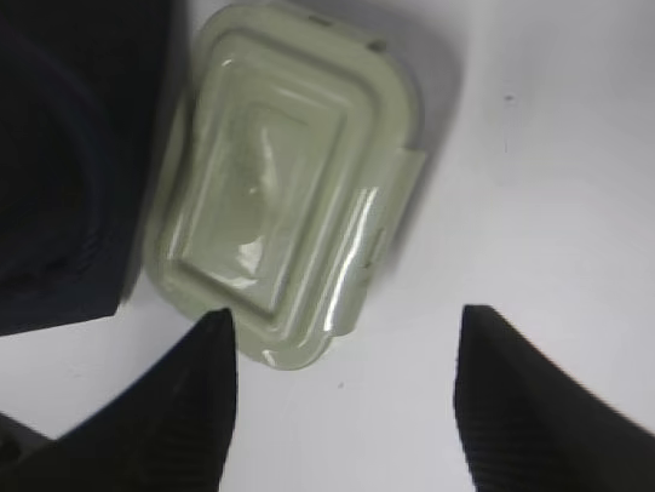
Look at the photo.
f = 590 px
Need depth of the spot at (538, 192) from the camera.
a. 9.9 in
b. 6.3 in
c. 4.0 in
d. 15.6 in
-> a.
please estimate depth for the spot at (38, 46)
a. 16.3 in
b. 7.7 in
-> b.
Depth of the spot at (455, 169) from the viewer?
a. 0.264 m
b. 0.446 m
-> a.
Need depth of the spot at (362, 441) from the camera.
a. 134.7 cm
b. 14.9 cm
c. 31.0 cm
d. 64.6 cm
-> c.
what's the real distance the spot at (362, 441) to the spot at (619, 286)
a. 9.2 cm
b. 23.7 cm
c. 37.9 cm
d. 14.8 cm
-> d.
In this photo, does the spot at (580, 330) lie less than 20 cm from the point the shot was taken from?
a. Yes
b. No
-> b.
